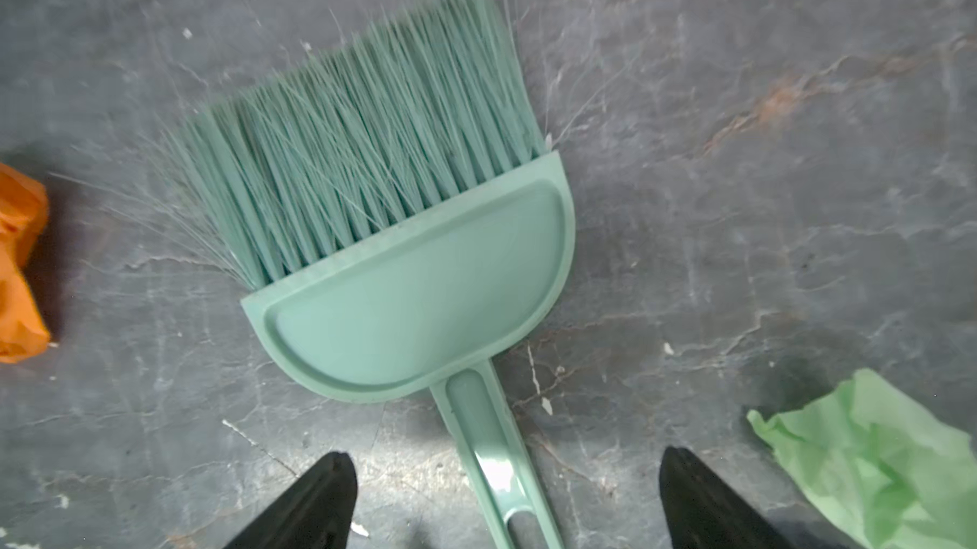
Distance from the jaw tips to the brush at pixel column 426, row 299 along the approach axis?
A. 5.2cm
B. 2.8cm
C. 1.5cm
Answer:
A
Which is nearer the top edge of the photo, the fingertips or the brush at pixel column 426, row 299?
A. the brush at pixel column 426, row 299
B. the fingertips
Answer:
A
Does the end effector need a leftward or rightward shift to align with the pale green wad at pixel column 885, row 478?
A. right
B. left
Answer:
A
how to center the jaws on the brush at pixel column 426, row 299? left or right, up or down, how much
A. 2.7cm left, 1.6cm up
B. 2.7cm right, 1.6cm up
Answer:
A
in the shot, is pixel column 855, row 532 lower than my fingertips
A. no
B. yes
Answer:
B
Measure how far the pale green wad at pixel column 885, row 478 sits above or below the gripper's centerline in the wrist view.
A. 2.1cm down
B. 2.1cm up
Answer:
A
